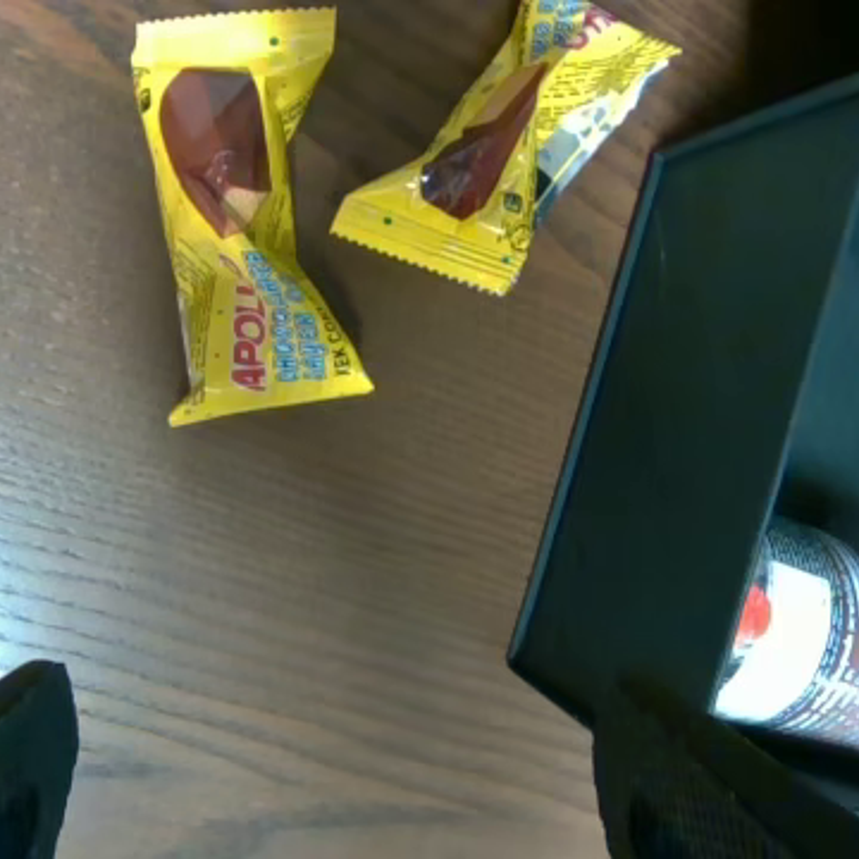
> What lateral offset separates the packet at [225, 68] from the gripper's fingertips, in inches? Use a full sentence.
The off-center distance of the packet at [225, 68] from the gripper centerline is 1.0 in to the left.
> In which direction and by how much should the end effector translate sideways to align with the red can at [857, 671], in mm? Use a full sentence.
To line the gripper up with the red can at [857, 671], it needs to move 146 mm to the right.
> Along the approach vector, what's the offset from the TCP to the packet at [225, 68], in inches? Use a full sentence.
Depth-wise, along the approach, the packet at [225, 68] lies in front of the fingers by 5.8 in.
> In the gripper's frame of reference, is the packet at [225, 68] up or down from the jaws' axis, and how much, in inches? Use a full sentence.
The gripper's vertical error to the packet at [225, 68], expressed in its own frame, is 2.7 in up.
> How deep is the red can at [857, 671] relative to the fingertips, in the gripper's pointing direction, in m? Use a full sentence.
The fingertips would draw level with the red can at [857, 671] after a forward move of 0.090 m.
